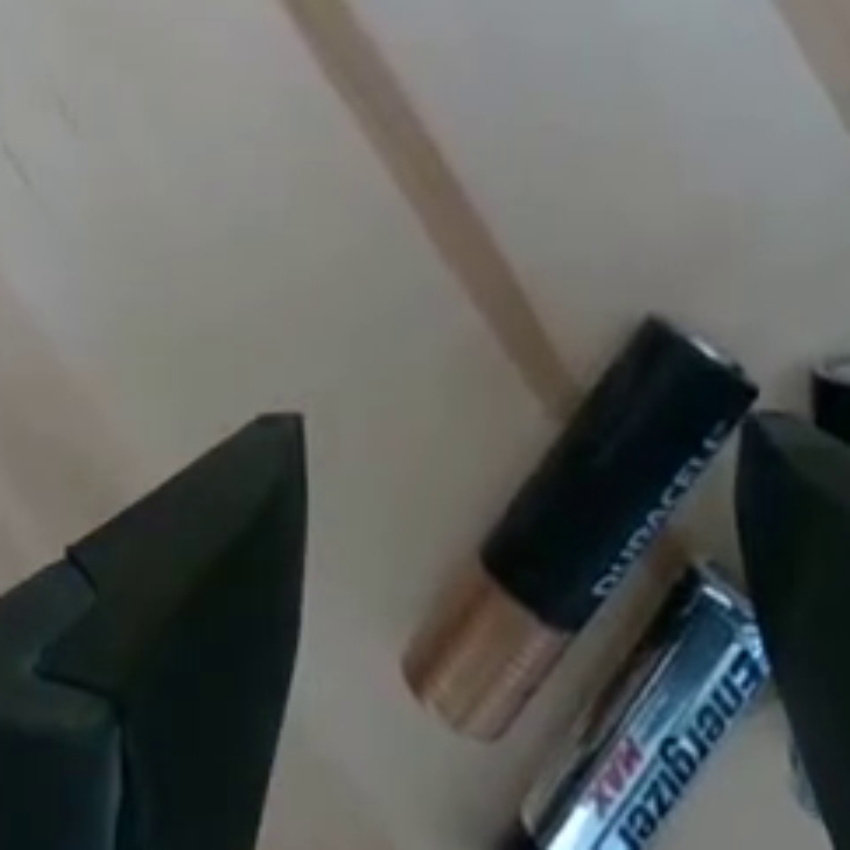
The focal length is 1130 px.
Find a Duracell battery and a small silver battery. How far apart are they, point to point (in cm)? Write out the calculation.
Duracell battery: at (669, 400), depth ≈ 11.7 cm
Small silver battery: at (680, 697), depth ≈ 12.4 cm
Gap in the image plane ≈ 3.4 cm
Depth gap = 12.4 - 11.7 = 0.7 cm
Distance = √(gap in the image plane² + depth gap²) = √(3.4² + 0.7²) = 3.5 cm
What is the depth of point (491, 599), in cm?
12.4
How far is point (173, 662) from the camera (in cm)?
6.8
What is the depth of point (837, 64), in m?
0.117
